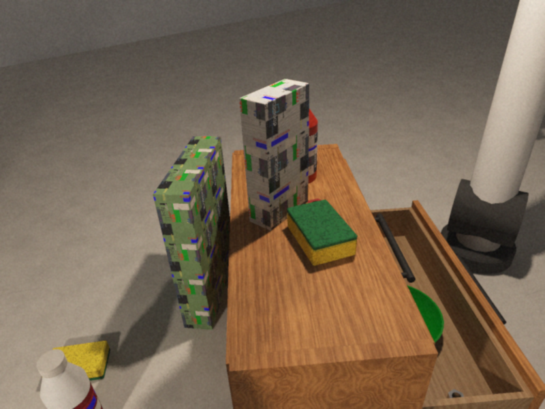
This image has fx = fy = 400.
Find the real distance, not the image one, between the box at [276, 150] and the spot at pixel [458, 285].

381 mm.

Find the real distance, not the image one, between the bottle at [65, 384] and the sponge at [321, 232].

356 mm.

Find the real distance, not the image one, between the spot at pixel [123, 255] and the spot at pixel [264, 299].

531 mm.

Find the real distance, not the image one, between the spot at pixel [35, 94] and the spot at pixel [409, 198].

1750 mm.

